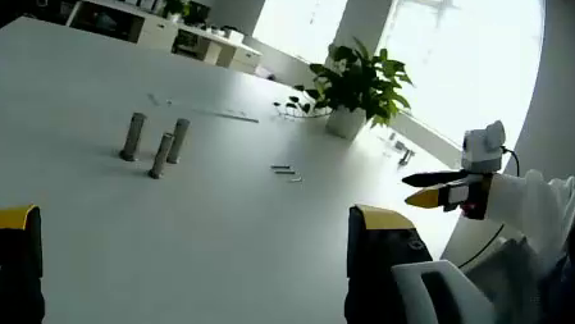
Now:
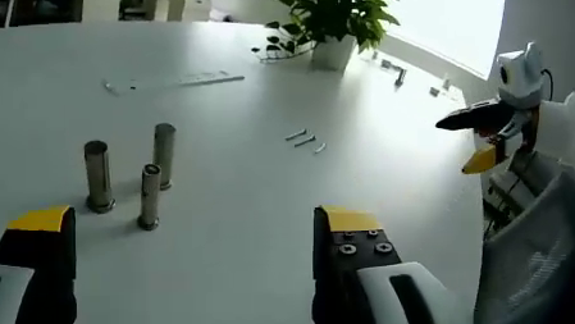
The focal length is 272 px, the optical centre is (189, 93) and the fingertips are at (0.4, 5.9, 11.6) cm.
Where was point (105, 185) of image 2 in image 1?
[136, 144]
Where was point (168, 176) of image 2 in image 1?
[176, 155]
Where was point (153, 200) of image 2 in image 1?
[161, 161]
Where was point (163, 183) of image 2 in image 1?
[171, 157]
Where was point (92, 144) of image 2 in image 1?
[138, 114]
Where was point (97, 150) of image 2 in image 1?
[139, 119]
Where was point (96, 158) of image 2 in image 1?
[137, 123]
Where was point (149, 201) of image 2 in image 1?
[159, 159]
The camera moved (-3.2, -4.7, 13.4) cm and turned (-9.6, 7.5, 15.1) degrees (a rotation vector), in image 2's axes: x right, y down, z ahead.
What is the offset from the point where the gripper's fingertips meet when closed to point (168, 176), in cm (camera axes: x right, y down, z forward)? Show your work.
Match in image 1: (176, 155)
Lens distortion: small
With the camera's turn undone = (176, 155) rotated by (9.6, -7.5, -15.1) degrees = (152, 115)
Parallax in y = 115 − 176 = -61 px
Pixels from centre = 115 − 93 = 22 px
Depth = (focal length × move down − pixels from centre × move ahead) / parallax = (272 × (-4.7) − 22 × 13.4) / (-61) = (-1278.4 − 294.8) / (-61) = -1573.2 / (-61) = 25.8 cm
Right of the camera ≈ -2.1 cm
Down from the camera ≈ 8.2 cm
From the fingertips = (right, down, depth) − fingertips = (-2.1, 8.2, 25.8) − (0.4, 5.9, 11.6) = (-2.5, 2.3, 14.2) cm
If I closed now, would that point be between the fingertips? no
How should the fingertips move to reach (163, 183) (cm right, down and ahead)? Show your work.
Match in image 1: (171, 157)
Lens distortion: small
With the camera's turn undone = (171, 157) rotated by (9.6, -7.5, -15.1) degrees = (147, 118)
Parallax in y = 118 − 183 = -65 px
Pixels from centre = 118 − 93 = 25 px
Depth = (focal length × move down − pixels from centre × move ahead) / parallax = (272 × (-4.7) − 25 × 13.4) / (-65) = (-1278.4 − 335) / (-65) = -1613.4 / (-65) = 24.8 cm
Right of the camera ≈ -2.5 cm
Down from the camera ≈ 8.7 cm
From the fingertips = (right, down, depth) − fingertips = (-2.5, 8.7, 24.8) − (0.4, 5.9, 11.6) = (-2.9, 2.8, 13.2) cm
If I closed now, would that point be between the fingertips? no
